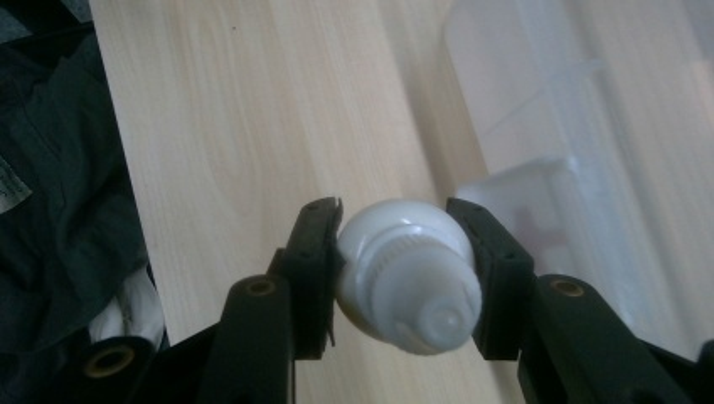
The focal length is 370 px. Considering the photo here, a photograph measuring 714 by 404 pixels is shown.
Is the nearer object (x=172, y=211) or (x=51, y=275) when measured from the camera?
(x=172, y=211)

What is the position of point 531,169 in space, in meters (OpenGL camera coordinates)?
(0.109, 0.020, -0.228)

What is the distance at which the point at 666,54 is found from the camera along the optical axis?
0.233 m

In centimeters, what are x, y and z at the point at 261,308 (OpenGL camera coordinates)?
(-1.7, -1.9, -6.4)

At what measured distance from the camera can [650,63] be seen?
23.3 centimetres

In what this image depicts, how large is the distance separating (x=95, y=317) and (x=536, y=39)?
0.363 metres

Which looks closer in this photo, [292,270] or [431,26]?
[292,270]

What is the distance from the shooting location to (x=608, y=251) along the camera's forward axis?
0.740ft

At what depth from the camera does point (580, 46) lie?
23.3 centimetres

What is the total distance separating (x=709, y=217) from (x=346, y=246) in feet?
0.865

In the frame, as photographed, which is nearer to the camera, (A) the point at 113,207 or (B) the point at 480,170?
(B) the point at 480,170

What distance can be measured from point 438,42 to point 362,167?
93 millimetres

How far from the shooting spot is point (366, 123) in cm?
22.9

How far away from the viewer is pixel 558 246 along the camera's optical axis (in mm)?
226

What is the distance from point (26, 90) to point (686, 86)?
467 millimetres

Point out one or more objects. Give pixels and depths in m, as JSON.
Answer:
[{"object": "small white bottle", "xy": [404, 271], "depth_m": 0.072}]

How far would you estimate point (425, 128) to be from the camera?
229 millimetres

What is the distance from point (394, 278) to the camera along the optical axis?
2.84 inches
